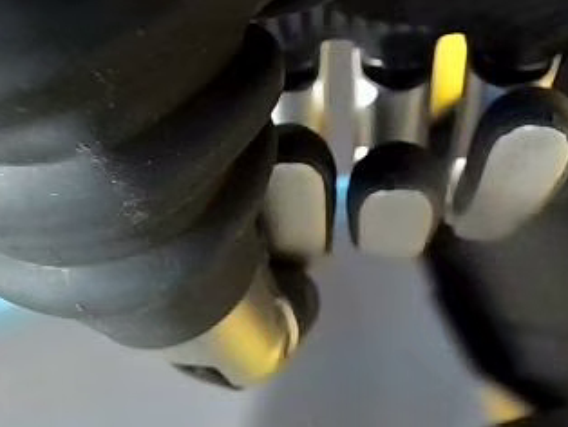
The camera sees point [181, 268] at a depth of 6.1cm.
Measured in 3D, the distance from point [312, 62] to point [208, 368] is 5.6cm.
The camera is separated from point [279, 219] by 10.2cm.
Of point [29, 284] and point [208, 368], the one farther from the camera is point [208, 368].
